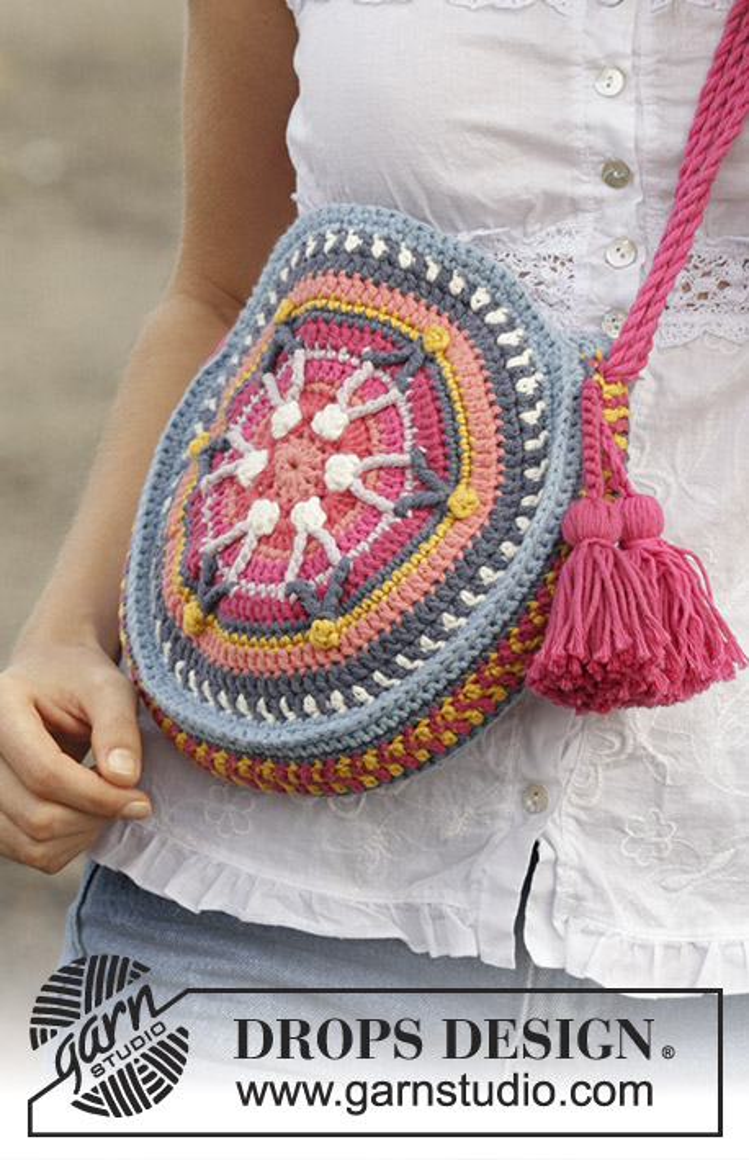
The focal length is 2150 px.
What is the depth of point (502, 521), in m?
0.78
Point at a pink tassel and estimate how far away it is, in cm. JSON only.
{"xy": [600, 620], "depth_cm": 75.1}
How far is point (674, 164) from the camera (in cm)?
80.2
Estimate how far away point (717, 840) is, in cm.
81.2
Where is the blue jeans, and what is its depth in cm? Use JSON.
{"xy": [345, 967], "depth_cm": 86.7}
